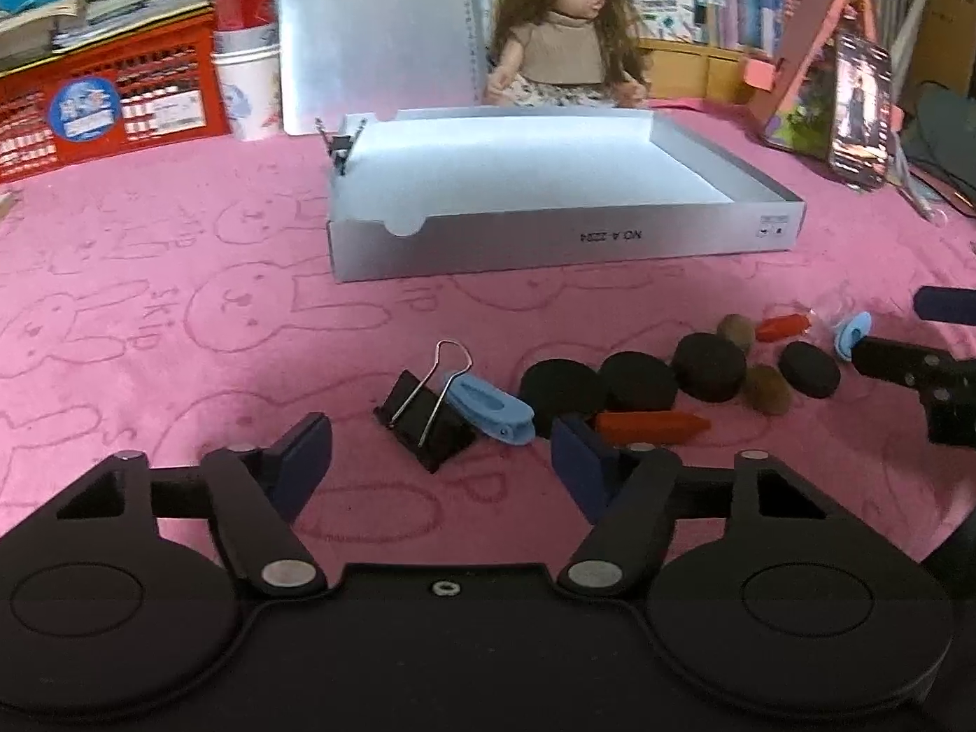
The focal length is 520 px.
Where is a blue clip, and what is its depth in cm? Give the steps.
Location: (501, 416)
Endpoints: (449, 388), (534, 434)
Size in pixels = √((534 − 449)² + (434 − 388)²) = 97 px
True size ≈ 3.5 cm
Depth = focal length × true size ÷ size in pixels = 520 × 3.5 ÷ 97 = 18.8 cm
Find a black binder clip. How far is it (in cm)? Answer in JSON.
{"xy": [422, 422], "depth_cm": 17.9}
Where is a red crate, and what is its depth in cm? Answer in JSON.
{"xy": [159, 71], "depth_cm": 48.9}
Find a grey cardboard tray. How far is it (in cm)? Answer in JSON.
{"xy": [439, 191], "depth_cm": 35.7}
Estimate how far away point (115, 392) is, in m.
0.20
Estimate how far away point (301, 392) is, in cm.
20.1
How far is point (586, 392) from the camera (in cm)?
18.6
